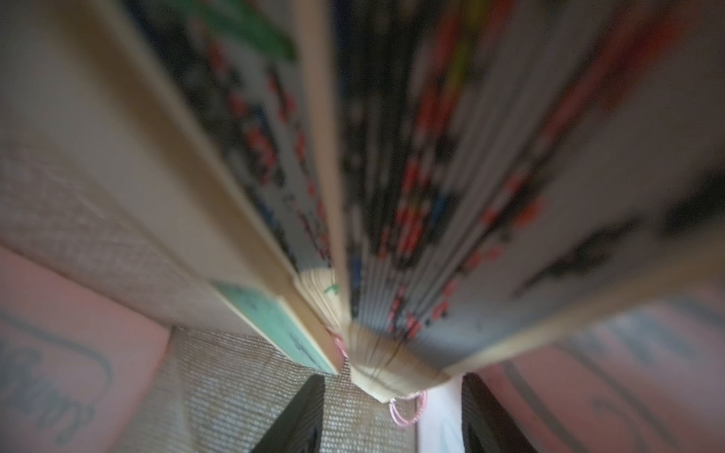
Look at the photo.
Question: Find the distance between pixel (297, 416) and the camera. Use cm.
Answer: 6.8cm.

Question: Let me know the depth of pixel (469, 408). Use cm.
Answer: 7.8cm.

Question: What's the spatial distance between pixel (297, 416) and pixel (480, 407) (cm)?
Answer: 5.0cm.

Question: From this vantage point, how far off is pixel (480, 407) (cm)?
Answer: 7.0cm.

